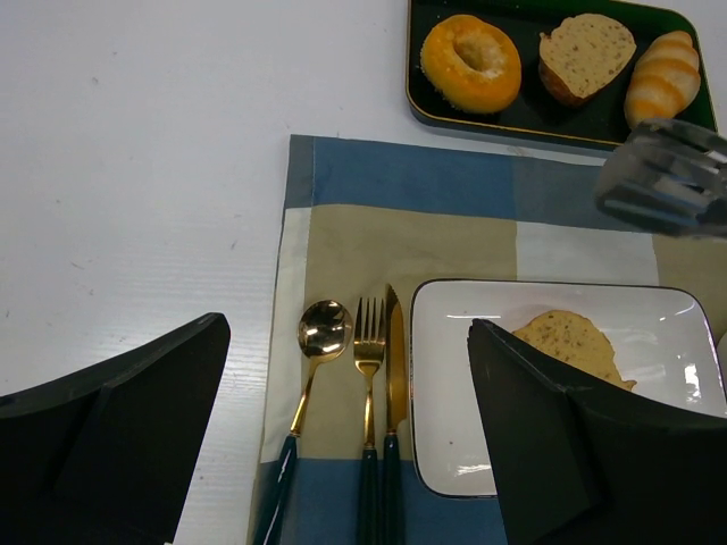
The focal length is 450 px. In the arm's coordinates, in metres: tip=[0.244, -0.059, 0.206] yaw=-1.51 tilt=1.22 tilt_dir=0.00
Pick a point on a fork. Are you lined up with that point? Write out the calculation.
Fork: pixel (369, 334)
Where the gripper would land if it went straight down: (314, 383)
Error right in the image: about 0.041 m
Error up in the image: about 0.038 m
Image right, in the arm's axes = (cos(yaw), sin(yaw)) = (cos(-1.51), sin(-1.51)) = (0.061, -0.998)
Image up, in the arm's axes = (-sin(yaw), cos(yaw)) = (0.998, 0.061)
Move = error right * image right + error up * image up = 0.041 * (0.061, -0.998) + 0.038 * (0.998, 0.061) = (0.040, -0.039) m
Target = tip + move = (0.244, -0.059) + (0.040, -0.039) = (0.284, -0.098) m
Distance to move = sqrt(0.040^2 + (-0.039)^2) = 0.056 m
Lined up (within 0.02 m)? 0.056 >= 0.02, so no
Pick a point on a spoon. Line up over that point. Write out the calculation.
Spoon: pixel (326, 324)
Where the gripper would land if it went straight down: (314, 383)
Error right in the image: about 0.008 m
Error up in the image: about 0.044 m
Image right, in the arm's axes = (cos(yaw), sin(yaw)) = (cos(-1.51), sin(-1.51)) = (0.061, -0.998)
Image up, in the arm's axes = (-sin(yaw), cos(yaw)) = (0.998, 0.061)
Move = error right * image right + error up * image up = 0.008 * (0.061, -0.998) + 0.044 * (0.998, 0.061) = (0.044, -0.005) m
Target = tip + move = (0.244, -0.059) + (0.044, -0.005) = (0.288, -0.064) m
Distance to move = sqrt(0.044^2 + (-0.005)^2) = 0.044 m
Lined up before moving (within 0.02 m)? 0.044 >= 0.02, so no
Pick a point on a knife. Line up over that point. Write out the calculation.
Knife: pixel (392, 517)
Where the gripper would land if it went straight down: (314, 383)
Error right in the image: about 0.058 m
Error up in the image: about -0.091 m
Image right, in the arm's axes = (cos(yaw), sin(yaw)) = (cos(-1.51), sin(-1.51)) = (0.061, -0.998)
Image up, in the arm's axes = (-sin(yaw), cos(yaw)) = (0.998, 0.061)
Move = error right * image right + error up * image up = 0.058 * (0.061, -0.998) + (-0.091) * (0.998, 0.061) = (-0.087, -0.063) m
Target = tip + move = (0.244, -0.059) + (-0.087, -0.063) = (0.157, -0.122) m
Distance to move = sqrt((-0.087)^2 + (-0.063)^2) = 0.107 m
Lined up before moving (within 0.02 m)? 0.107 >= 0.02, so no
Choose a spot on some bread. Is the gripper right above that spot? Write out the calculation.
Bread: pixel (586, 51)
Where the gripper would land if it went straight down: (314, 383)
Error right in the image: about 0.253 m
Error up in the image: about 0.321 m
Image right, in the arm's axes = (cos(yaw), sin(yaw)) = (cos(-1.51), sin(-1.51)) = (0.061, -0.998)
Image up, in the arm's axes = (-sin(yaw), cos(yaw)) = (0.998, 0.061)
Move = error right * image right + error up * image up = 0.253 * (0.061, -0.998) + 0.321 * (0.998, 0.061) = (0.336, -0.233) m
Target = tip + move = (0.244, -0.059) + (0.336, -0.233) = (0.580, -0.292) m
Distance to move = sqrt(0.336^2 + (-0.233)^2) = 0.409 m
Lined up (within 0.02 m)? 0.409 >= 0.02, so no
